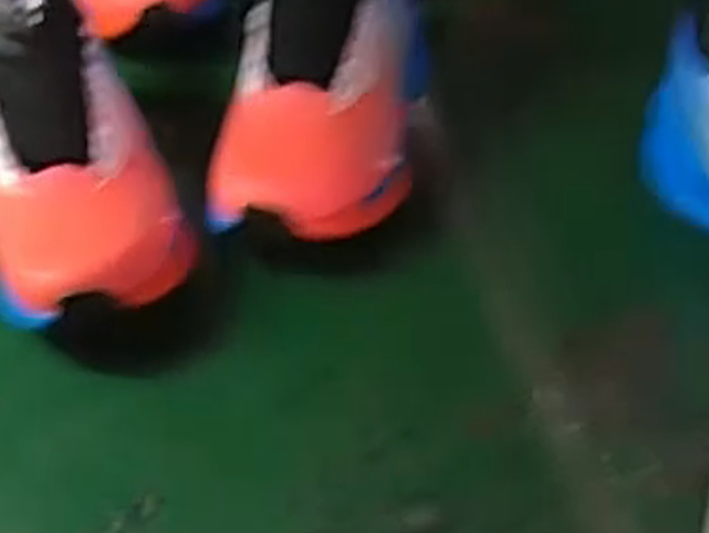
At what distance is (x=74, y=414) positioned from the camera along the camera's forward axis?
58.7 centimetres

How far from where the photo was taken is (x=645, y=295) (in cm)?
60.5

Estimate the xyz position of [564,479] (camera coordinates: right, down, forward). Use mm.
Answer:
(93, 94, 535)

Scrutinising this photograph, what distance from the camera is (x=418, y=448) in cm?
55.5

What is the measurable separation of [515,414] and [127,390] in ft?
0.624

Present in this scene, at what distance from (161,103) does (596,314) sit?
0.352m

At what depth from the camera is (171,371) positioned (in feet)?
1.996

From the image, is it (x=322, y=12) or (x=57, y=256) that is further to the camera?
(x=322, y=12)

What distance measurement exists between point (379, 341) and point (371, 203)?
0.283ft

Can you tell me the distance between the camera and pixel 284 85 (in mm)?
674

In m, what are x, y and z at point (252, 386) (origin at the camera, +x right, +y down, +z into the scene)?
(-0.050, 0.059, 0.598)

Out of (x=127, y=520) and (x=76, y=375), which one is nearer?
(x=127, y=520)

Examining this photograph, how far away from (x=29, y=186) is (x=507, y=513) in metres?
0.294

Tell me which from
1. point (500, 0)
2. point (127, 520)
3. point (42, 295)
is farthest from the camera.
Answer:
point (500, 0)

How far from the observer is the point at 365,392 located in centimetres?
59.0

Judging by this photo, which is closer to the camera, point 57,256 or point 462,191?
point 57,256

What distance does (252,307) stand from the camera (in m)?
0.643

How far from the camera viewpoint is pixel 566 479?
0.535 m

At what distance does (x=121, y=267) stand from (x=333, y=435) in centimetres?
13.3

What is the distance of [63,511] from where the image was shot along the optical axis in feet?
1.780

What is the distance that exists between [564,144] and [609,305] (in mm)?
150

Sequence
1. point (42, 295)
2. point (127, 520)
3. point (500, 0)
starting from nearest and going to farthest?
point (127, 520)
point (42, 295)
point (500, 0)

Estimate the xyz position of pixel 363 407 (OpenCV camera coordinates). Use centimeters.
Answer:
(0.5, 6.7, 58.0)
